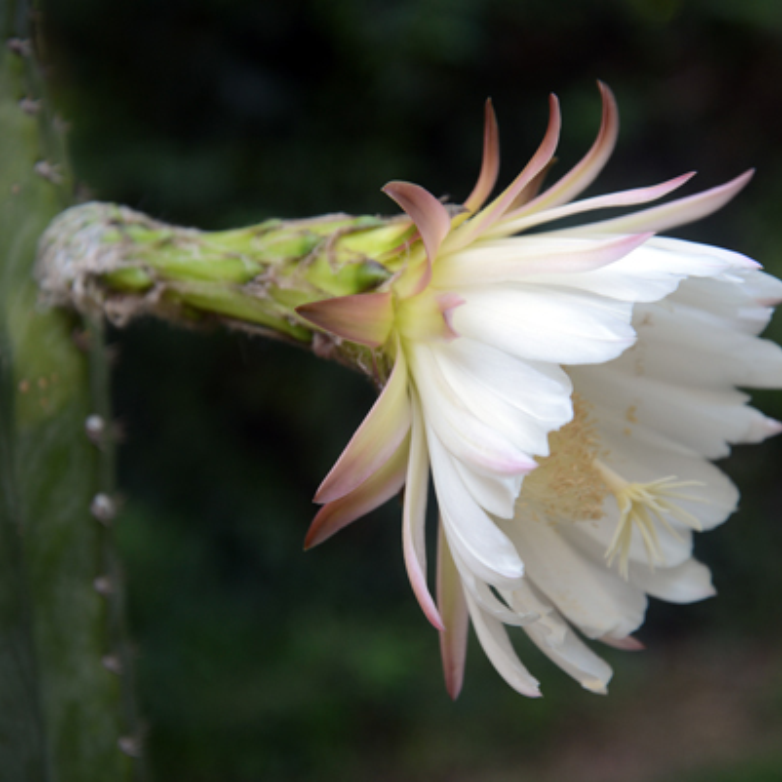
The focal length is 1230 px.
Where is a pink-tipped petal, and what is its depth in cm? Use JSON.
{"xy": [418, 521], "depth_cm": 26.3}
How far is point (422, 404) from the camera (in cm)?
26.3
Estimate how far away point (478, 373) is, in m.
0.255
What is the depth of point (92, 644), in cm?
30.6
